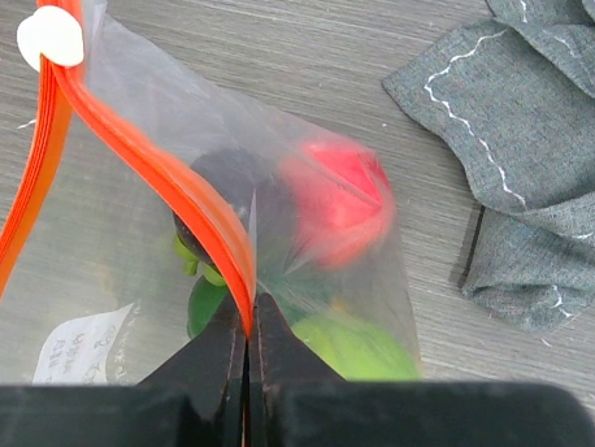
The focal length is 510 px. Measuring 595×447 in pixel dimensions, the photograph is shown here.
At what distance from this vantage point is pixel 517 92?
1.181 feet

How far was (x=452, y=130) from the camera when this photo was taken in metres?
0.350

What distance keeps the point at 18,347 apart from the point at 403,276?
276 mm

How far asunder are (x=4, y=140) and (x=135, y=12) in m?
0.137

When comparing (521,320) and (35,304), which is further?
(35,304)

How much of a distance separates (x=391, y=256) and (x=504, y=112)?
124 mm

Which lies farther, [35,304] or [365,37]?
[365,37]

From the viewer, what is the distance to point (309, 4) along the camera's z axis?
1.237 ft

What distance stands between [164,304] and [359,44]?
0.231 m

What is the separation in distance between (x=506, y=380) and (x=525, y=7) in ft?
0.847

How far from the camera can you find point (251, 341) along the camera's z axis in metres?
0.104

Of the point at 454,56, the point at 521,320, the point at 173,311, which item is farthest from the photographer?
the point at 454,56

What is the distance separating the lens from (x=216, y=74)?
37.0cm

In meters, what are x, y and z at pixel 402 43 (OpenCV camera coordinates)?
(0.074, -0.128, 0.375)

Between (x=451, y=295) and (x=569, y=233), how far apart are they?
82 mm

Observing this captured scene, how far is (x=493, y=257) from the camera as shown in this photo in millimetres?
329

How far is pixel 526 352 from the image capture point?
35.1cm

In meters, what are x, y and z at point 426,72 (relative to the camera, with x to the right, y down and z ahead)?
(0.090, -0.106, 0.370)

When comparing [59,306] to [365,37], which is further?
[365,37]

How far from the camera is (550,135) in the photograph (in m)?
0.345

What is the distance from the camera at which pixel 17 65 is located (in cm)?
36.9

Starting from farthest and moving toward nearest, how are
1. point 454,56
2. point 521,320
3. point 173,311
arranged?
point 454,56 > point 173,311 > point 521,320

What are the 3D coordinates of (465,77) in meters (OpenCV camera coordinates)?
(0.117, -0.102, 0.369)
